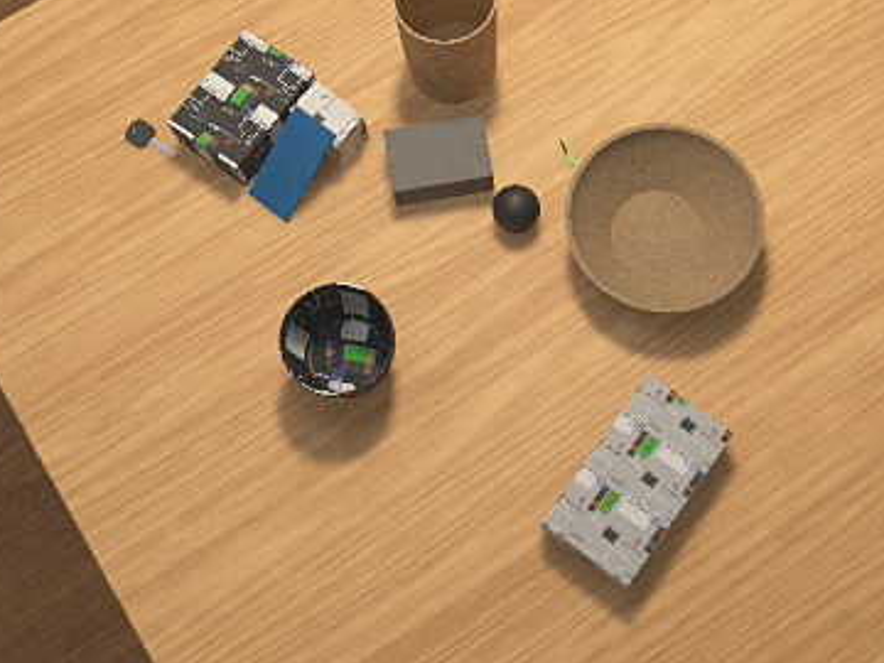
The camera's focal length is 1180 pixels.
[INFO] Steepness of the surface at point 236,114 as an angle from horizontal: 0 degrees
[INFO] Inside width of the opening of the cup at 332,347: 9cm
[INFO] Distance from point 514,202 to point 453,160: 7cm
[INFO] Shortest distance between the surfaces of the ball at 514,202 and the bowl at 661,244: 3cm
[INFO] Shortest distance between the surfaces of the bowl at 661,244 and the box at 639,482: 5cm
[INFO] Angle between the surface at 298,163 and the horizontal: 34 degrees
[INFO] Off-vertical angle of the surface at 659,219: 90 degrees
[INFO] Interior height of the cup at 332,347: 7cm
